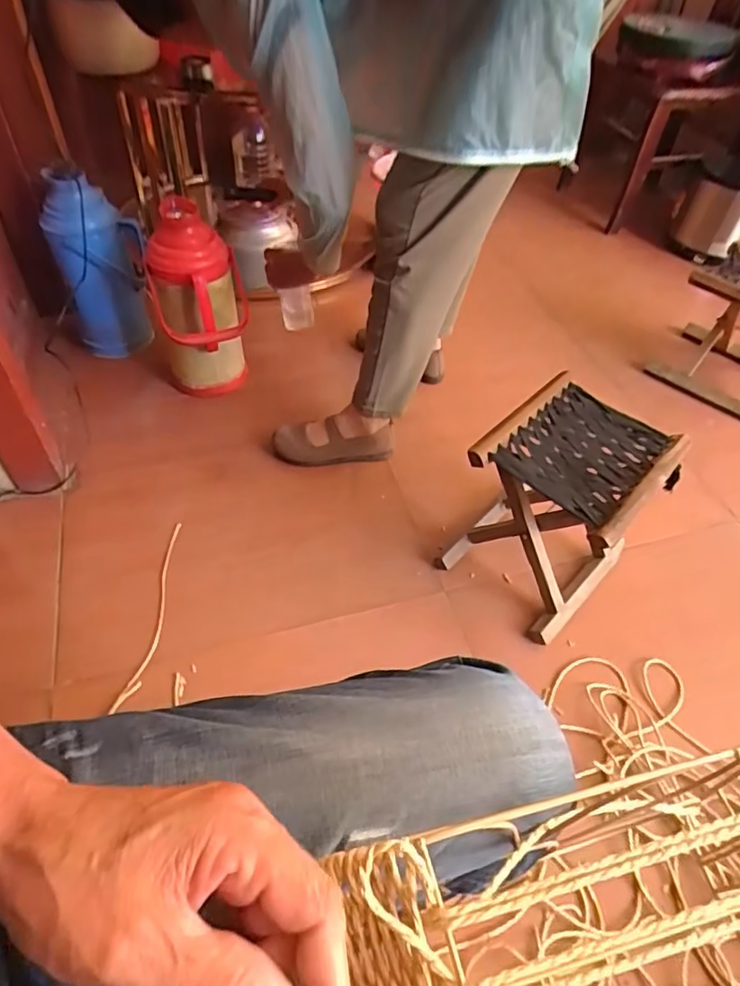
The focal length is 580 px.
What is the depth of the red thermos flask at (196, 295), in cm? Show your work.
Endpoints: (168, 195), (226, 392)
Actual size ≈ 40.3 cm
Size in the image = √((226 − 168)² + (392 − 195)²) = 205 px
Depth = focal length × actual size ÷ size in the image = 580 × 40.3 ÷ 205 = 114.0 cm
